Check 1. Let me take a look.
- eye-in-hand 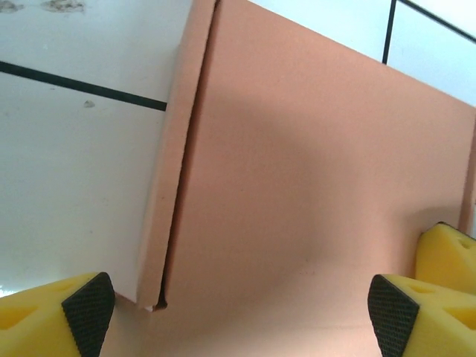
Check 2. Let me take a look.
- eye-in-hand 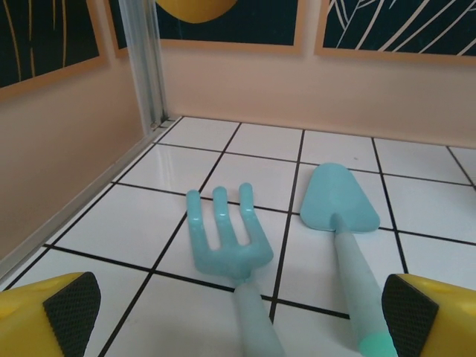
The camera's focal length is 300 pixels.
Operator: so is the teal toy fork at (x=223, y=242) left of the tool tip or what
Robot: Yes.
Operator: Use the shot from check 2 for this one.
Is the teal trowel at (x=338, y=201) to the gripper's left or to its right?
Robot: right
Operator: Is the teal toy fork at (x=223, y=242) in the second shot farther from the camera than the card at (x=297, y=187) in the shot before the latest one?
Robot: Yes.
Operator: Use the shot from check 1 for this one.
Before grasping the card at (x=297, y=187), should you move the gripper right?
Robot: Yes.
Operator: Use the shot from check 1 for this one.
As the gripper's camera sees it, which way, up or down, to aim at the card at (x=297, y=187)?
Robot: up
